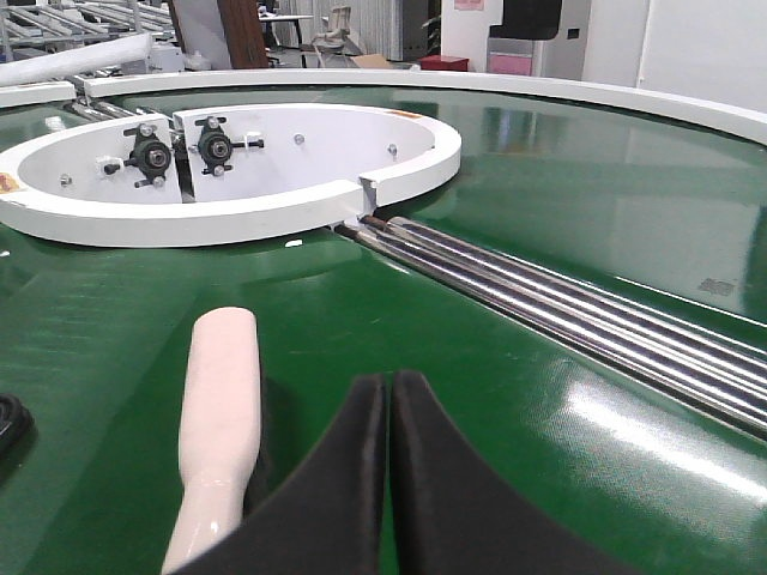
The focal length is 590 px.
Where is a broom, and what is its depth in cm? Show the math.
Pixel: (222, 409)
Endpoints: (179, 438), (260, 448)
Size in pixels = sqrt((260 - 179)^2 + (448 - 438)^2) = 82 px
Actual size: about 3.9 cm
Depth = focal length * actual size / size in pixels = 590 * 3.9 / 82 = 28.1 cm
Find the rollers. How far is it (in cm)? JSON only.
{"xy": [539, 301], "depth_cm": 49.5}
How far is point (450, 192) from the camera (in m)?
0.779
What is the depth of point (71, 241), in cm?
60.1
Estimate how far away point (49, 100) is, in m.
1.347
